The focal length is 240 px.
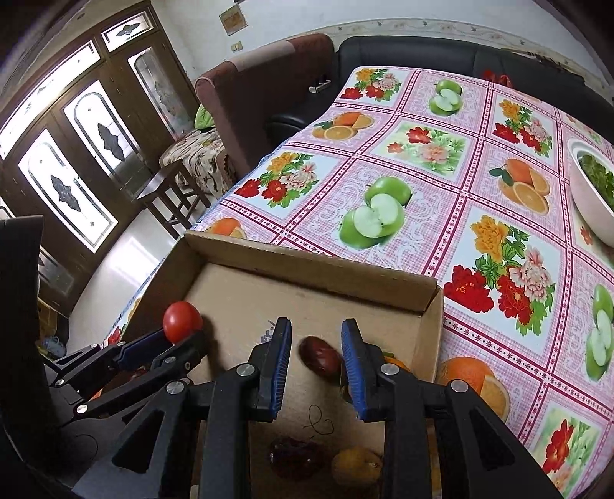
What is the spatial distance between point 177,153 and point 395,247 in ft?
7.414

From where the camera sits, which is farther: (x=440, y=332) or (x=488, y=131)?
(x=488, y=131)

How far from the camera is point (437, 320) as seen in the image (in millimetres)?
103

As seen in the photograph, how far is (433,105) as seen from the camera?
24.6 centimetres

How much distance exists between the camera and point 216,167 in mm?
1371

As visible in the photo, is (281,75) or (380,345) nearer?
(380,345)

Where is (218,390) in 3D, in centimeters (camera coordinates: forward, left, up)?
(6.3, 3.0, -4.0)

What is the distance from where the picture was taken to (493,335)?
0.382 ft

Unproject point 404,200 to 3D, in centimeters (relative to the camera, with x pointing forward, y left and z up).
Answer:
(19.3, -8.0, 5.6)

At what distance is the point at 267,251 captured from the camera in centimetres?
15.0

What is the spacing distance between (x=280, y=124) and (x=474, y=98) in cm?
104.9

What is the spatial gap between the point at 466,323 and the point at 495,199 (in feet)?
0.418

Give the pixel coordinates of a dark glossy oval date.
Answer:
(320, 354)

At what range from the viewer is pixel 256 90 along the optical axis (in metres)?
0.951

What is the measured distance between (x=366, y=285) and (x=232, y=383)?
3.60 inches

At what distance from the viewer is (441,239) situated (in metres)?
0.165

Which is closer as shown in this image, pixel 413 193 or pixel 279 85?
pixel 413 193

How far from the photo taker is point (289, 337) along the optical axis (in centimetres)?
10.7
